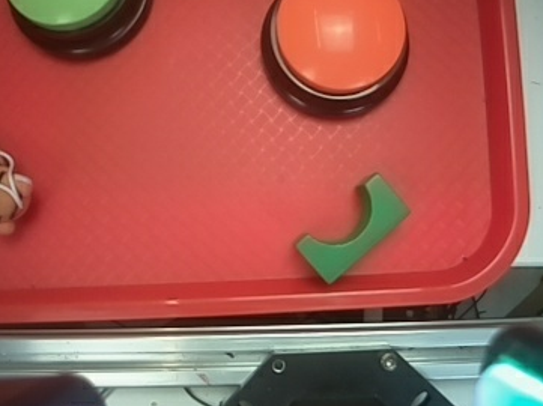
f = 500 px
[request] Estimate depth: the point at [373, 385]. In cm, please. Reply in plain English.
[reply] The point at [373, 385] lies at roughly 25.4 centimetres from the camera.
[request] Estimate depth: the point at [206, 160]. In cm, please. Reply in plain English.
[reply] The point at [206, 160] lies at roughly 29.7 centimetres from the camera.
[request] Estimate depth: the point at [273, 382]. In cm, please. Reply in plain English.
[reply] The point at [273, 382] lies at roughly 25.5 centimetres from the camera.
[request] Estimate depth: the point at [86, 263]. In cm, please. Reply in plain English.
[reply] The point at [86, 263] lies at roughly 29.5 centimetres from the camera.
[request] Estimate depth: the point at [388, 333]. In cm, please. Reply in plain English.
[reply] The point at [388, 333] lies at roughly 28.0 centimetres from the camera.
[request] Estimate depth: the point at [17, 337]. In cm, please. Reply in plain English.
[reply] The point at [17, 337] lies at roughly 28.1 centimetres from the camera.
